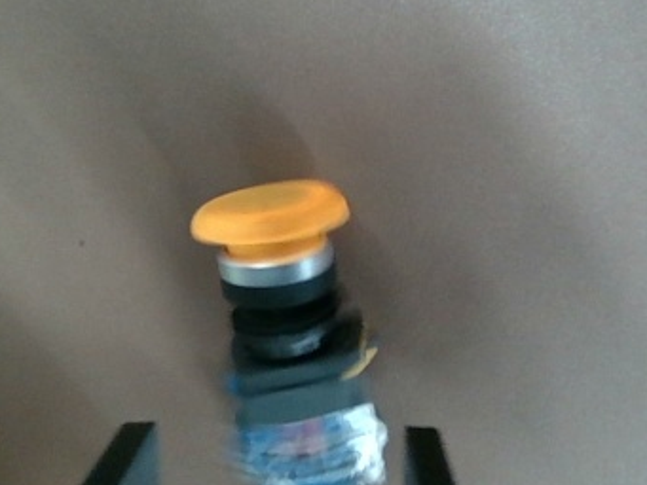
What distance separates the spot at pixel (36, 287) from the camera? About 21.3 centimetres from the camera.
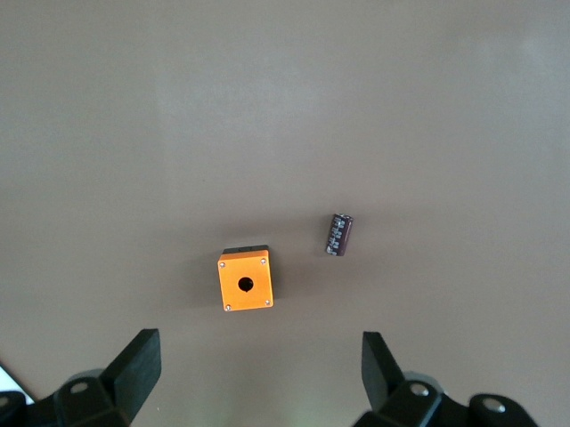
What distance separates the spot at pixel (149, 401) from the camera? About 58.7 centimetres from the camera.
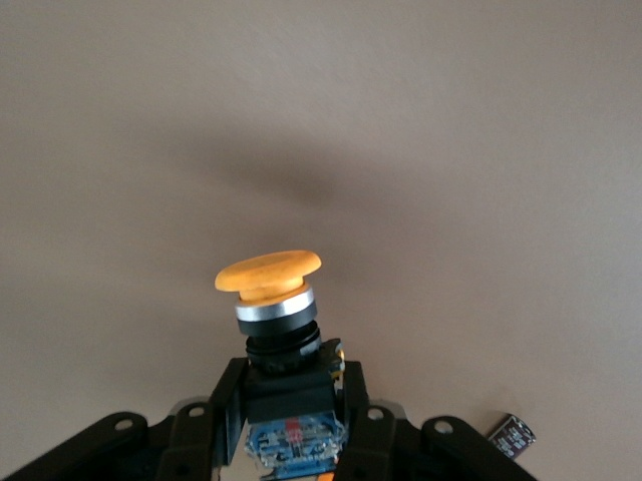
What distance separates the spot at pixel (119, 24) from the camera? About 27.7 centimetres from the camera.
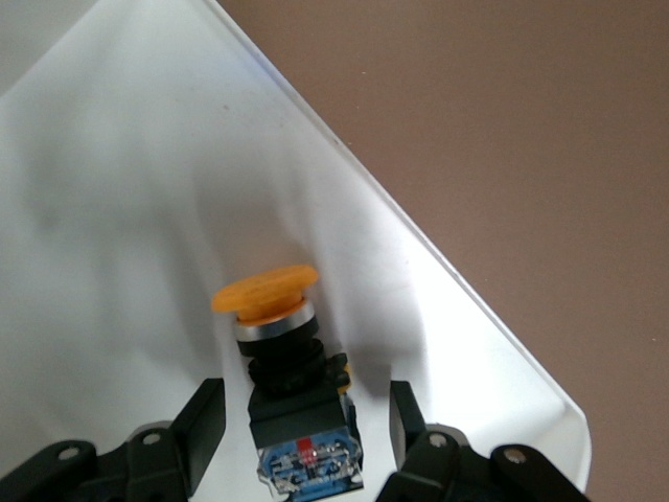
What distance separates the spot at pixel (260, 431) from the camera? About 13.8 centimetres from the camera.
